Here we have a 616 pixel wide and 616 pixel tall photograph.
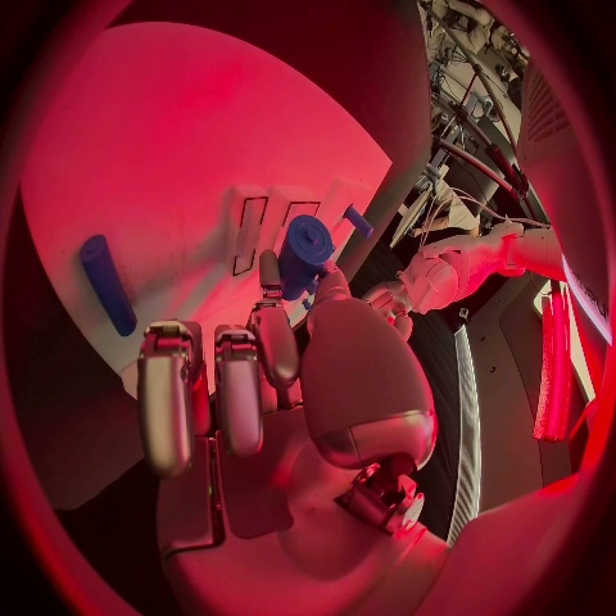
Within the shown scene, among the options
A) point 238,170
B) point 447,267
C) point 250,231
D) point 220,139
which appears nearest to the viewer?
point 220,139

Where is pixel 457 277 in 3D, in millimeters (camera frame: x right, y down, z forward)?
(304, -47, 258)

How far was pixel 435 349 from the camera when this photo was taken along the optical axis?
1797mm

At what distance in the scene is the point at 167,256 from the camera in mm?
84

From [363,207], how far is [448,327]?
316.4 centimetres

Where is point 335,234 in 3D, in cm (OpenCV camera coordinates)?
(4.8, -8.7, 24.5)

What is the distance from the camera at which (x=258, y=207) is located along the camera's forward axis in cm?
10.1

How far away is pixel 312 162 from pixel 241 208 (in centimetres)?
7.3

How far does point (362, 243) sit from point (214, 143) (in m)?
0.470

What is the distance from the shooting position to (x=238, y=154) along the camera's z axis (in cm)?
7.9

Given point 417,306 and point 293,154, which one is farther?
point 417,306

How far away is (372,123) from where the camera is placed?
139 millimetres

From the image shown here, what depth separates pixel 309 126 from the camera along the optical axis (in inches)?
3.82

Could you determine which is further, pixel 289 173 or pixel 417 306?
pixel 417 306

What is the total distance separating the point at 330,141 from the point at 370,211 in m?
0.247

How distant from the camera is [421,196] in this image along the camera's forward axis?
1.260 meters

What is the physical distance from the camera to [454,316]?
7.609 feet
